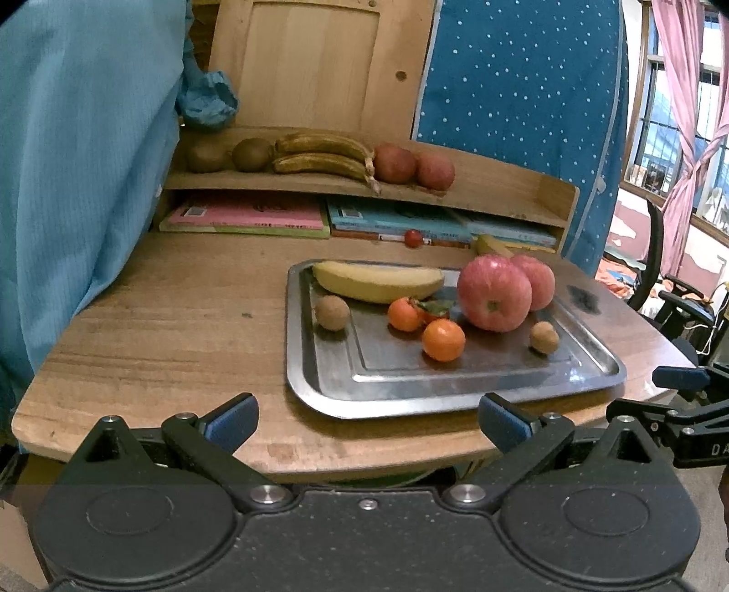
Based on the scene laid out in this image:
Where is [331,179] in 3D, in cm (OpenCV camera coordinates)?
(-5.2, -19.1, 45.8)

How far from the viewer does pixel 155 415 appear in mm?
164

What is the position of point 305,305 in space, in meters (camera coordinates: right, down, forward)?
(-0.051, -0.007, 0.281)

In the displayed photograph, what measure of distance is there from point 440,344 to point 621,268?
7.466 ft

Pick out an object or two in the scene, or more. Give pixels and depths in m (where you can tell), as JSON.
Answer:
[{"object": "yellow banana", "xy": [378, 280], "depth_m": 0.297}, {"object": "wooden shelf", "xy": [501, 182], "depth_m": 0.587}, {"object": "blue garment", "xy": [78, 182]}, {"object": "cherry tomato", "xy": [413, 238], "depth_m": 0.452}, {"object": "steel tray", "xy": [328, 392]}]

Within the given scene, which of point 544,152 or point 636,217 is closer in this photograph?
point 544,152

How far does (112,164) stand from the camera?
222mm

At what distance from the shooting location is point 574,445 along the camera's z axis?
8.0 cm

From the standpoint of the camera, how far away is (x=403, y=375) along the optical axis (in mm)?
236

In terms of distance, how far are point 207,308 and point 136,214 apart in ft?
0.46

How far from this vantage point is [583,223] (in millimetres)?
619

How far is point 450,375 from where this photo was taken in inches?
9.55

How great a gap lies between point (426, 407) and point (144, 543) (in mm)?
172

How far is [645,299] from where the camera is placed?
2.981ft

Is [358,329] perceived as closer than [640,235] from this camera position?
Yes

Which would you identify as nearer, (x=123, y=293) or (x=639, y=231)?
(x=123, y=293)

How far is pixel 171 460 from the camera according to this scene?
7.9 cm

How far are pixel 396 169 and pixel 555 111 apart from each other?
397mm
